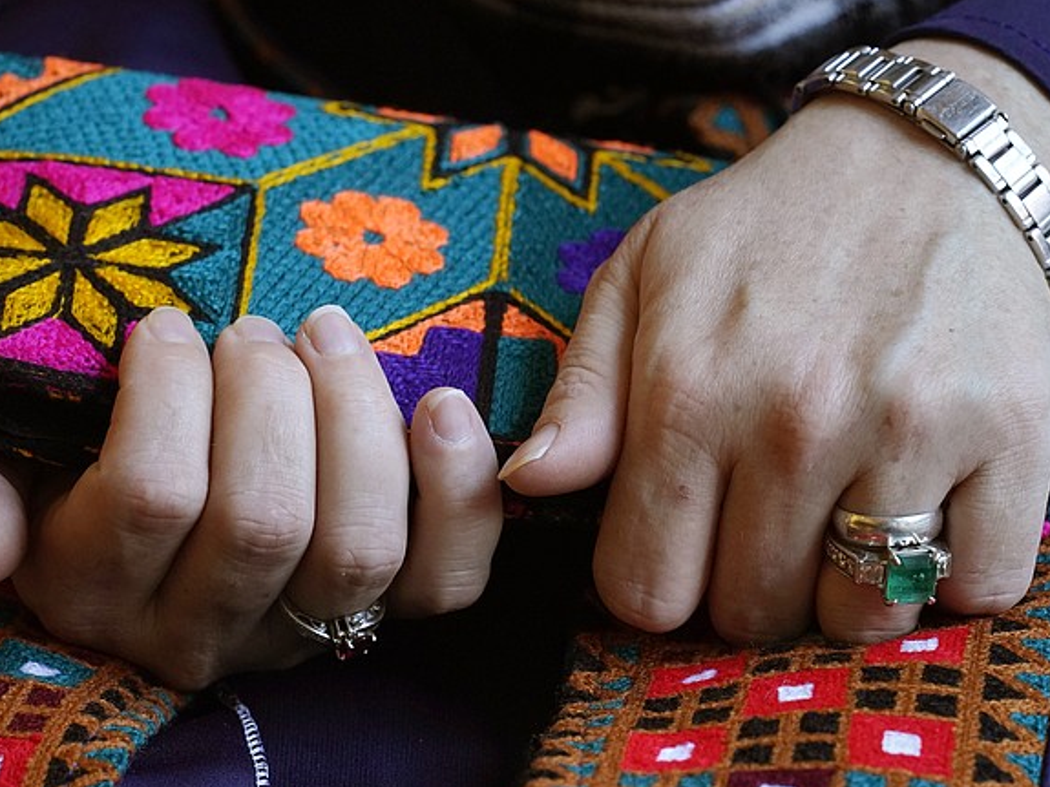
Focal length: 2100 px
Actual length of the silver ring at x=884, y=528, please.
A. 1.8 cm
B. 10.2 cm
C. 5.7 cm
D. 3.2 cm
A.
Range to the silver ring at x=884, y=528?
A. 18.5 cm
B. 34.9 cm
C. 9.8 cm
B.
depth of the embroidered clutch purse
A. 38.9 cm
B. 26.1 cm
A.
